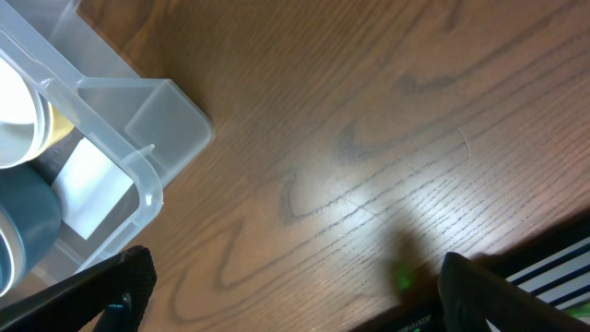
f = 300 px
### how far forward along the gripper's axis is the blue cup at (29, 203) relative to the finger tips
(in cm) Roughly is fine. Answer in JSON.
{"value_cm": 18}

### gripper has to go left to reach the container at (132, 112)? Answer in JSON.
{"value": true}

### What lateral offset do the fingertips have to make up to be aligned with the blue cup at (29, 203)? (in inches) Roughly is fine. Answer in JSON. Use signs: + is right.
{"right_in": -10}

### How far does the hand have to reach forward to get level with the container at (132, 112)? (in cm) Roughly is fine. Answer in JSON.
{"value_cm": 22}

